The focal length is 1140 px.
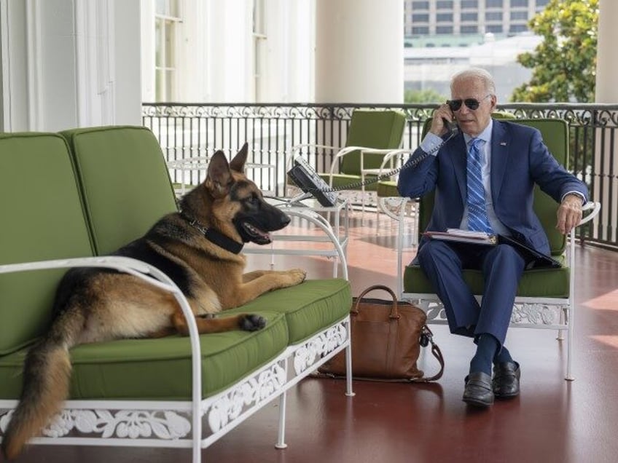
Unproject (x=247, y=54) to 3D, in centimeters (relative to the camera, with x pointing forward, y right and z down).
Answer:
(1530, -83, -237)

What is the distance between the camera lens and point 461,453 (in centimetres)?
349

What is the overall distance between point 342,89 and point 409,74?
37853 mm

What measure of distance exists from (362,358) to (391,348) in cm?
12

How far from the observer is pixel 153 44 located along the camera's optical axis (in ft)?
40.2

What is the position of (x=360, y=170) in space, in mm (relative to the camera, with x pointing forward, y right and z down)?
(9422, 425, -503)

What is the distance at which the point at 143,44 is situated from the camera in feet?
39.8

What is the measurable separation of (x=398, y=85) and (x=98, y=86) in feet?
23.9

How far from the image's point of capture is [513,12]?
51.7 metres

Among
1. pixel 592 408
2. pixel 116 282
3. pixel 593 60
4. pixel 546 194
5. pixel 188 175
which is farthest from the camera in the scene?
pixel 593 60

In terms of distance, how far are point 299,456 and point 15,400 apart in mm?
998

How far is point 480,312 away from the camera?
416 cm

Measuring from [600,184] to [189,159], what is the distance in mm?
3306

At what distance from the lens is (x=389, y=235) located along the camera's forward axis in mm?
9039

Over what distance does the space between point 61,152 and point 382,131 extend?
6296mm

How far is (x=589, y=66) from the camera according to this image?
1828 cm

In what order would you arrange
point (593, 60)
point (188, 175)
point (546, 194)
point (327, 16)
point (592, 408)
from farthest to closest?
1. point (593, 60)
2. point (188, 175)
3. point (327, 16)
4. point (546, 194)
5. point (592, 408)

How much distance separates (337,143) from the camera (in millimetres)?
11578

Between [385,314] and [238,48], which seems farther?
[238,48]

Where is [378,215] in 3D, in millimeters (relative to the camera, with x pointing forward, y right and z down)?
(9820, 599, -141)

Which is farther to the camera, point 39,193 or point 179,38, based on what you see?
point 179,38

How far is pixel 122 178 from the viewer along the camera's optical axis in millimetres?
3709
